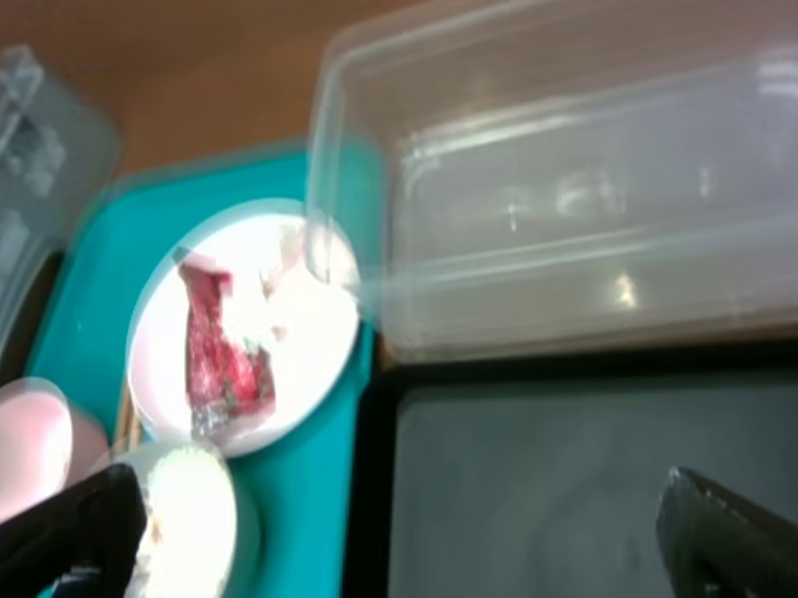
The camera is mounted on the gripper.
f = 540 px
Question: How far is it, along the gripper's heading, from the fingertips to the white plate at (238, 238)? Round it.
Answer: Approximately 34 centimeters

Question: Sideways, where's the white plate at (238, 238) compared to the fingertips? Round it.
Answer: Left 13 centimeters

